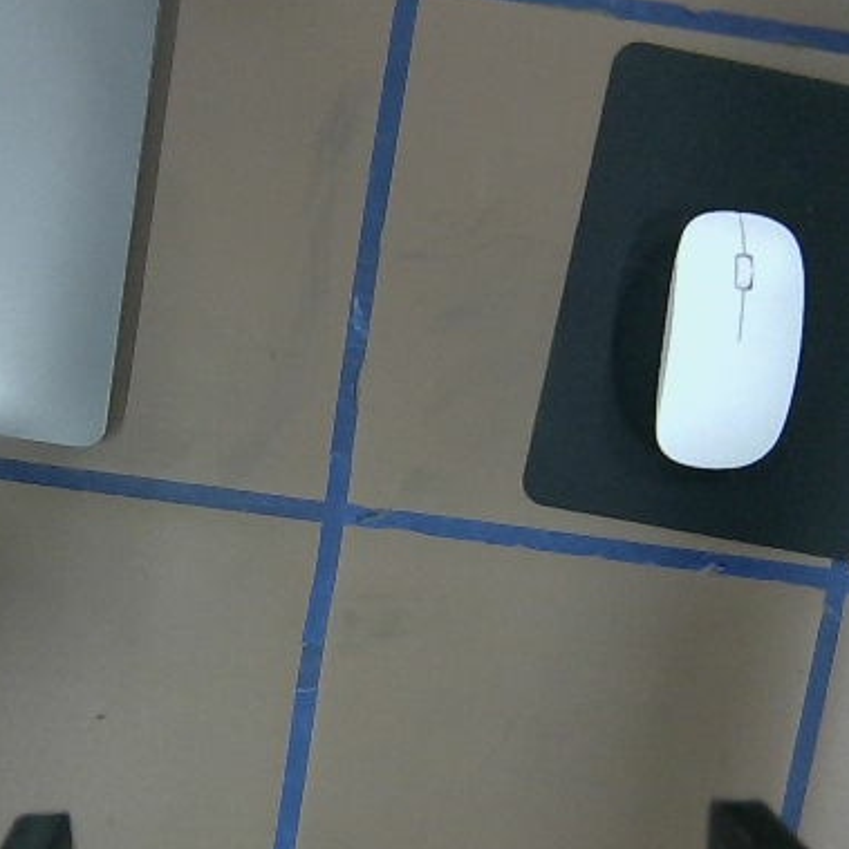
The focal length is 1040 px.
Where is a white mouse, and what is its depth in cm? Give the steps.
Location: (738, 281)
Edges: (716, 469), (748, 214)
Size in the image = √((748 − 716)² + (469 − 214)²) = 257 px
True size ≈ 11.2 cm
Distance from the camera = focal length × true size ÷ size in the image = 1040 × 11.2 ÷ 257 = 45.3 cm
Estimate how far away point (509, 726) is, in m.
0.488
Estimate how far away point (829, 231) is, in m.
0.465
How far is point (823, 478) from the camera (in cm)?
47.8
